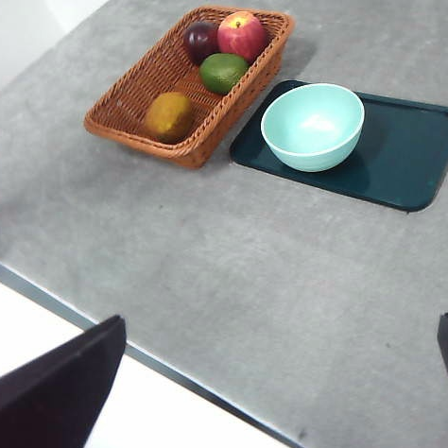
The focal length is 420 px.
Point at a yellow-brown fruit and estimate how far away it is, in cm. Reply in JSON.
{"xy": [170, 114], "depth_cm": 55.5}
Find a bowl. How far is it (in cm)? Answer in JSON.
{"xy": [314, 127], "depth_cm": 54.1}
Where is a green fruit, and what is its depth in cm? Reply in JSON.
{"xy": [222, 73], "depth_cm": 58.3}
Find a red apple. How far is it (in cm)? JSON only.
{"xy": [242, 35], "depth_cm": 59.5}
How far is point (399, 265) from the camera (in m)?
0.428
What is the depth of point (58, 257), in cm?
52.5
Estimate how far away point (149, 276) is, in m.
0.481
